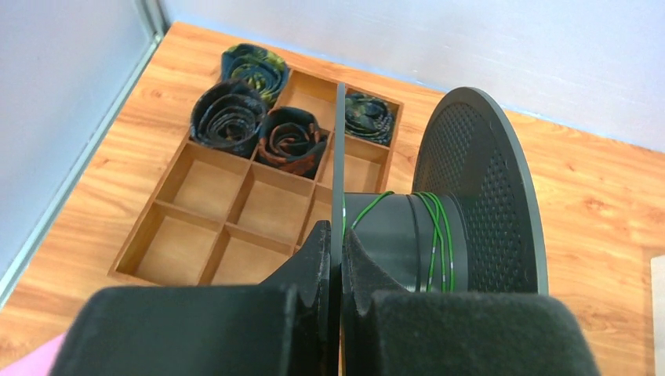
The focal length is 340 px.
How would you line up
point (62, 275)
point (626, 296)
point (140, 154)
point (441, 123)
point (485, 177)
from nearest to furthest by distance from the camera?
point (485, 177) → point (441, 123) → point (62, 275) → point (140, 154) → point (626, 296)

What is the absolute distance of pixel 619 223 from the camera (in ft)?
1.762

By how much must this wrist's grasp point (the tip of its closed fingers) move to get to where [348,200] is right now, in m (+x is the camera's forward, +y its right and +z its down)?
(0.028, 0.006, -0.014)

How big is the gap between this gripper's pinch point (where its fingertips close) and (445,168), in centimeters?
7.9

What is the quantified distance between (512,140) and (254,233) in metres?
0.317

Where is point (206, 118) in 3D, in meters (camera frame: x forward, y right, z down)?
(0.429, -0.168, -0.093)

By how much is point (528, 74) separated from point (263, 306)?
61.8 cm

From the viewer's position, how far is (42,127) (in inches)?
16.10

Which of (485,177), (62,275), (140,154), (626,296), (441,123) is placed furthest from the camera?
(626,296)

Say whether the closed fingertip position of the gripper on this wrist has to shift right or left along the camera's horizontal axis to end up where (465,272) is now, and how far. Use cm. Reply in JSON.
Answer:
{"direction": "right", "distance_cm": 6.0}

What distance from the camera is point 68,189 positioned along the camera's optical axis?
442 millimetres

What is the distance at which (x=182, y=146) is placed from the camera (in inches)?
16.30

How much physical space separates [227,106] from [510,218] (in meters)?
0.407

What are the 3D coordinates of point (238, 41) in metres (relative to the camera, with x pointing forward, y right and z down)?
(0.564, -0.167, -0.251)

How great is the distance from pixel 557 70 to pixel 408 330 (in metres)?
0.619

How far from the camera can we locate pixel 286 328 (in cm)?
3.3

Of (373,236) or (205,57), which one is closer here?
(373,236)

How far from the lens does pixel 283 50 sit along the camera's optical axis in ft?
1.876

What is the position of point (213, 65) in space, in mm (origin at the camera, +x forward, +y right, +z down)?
(534, -198, -200)

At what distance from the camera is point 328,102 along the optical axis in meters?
0.535

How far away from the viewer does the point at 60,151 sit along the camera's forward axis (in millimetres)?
444

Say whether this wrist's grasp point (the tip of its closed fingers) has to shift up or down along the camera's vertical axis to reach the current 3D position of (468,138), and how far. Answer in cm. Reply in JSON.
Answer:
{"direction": "up", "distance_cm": 4.4}

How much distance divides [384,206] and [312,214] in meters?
0.285

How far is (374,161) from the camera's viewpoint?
0.498 meters

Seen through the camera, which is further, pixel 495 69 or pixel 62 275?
pixel 495 69

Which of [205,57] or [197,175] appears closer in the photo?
[197,175]

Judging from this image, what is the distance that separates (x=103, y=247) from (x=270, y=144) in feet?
0.763
